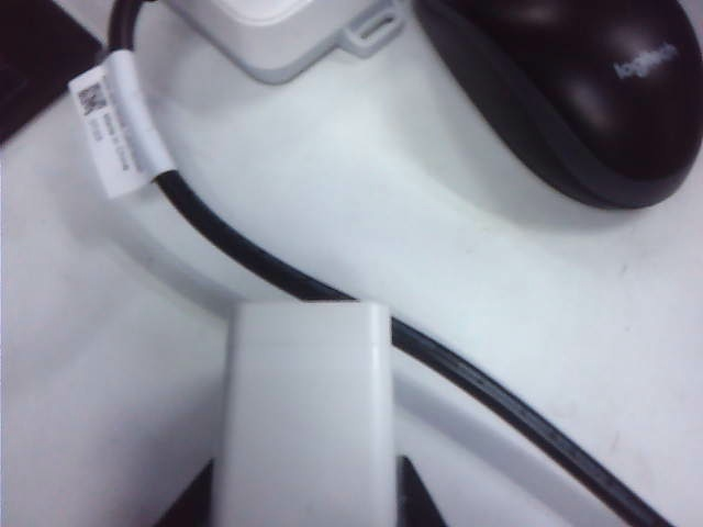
- At what distance from the camera does the surface at column 487, row 54 appear? Reply in plain English.
- Maybe 0.146 metres.
- depth of the surface at column 511, row 327
Reply in plain English.
- The surface at column 511, row 327 sits about 0.139 metres away.
- So how far away from us is the surface at column 297, row 242 in this picture? Reply in plain English.
- 0.147 metres or so.
- Estimate the distance that separates the surface at column 481, row 307 and the surface at column 297, row 242. Reply in plain English.
- It's about 0.057 metres.
